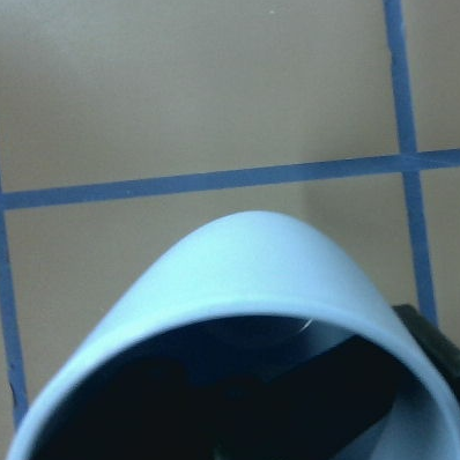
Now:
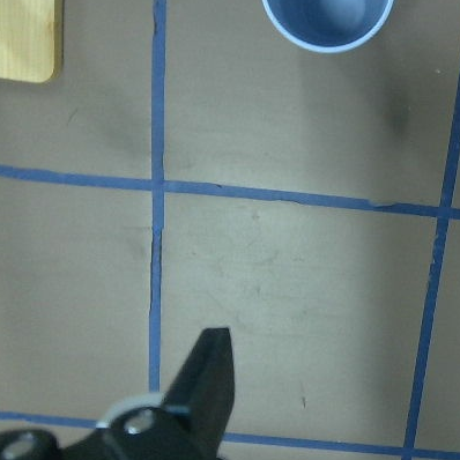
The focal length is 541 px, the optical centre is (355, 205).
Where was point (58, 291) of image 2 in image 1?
out of view
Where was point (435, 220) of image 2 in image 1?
out of view
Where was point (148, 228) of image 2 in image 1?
out of view
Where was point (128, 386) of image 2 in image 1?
out of view
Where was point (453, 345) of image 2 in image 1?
out of view
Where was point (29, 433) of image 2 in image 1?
on the gripper
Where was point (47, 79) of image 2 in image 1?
out of view
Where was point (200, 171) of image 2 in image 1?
out of view
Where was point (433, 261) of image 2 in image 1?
out of view
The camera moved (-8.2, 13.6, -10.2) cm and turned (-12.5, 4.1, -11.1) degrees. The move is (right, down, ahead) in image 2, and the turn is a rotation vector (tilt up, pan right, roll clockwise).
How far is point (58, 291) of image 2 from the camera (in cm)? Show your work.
Same point in image 1: out of view, so can't triangulate
Depth by eye ≈ 46.5 cm
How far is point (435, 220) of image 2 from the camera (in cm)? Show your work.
Same point in image 1: out of view, so can't triangulate
Depth by eye ≈ 45.2 cm
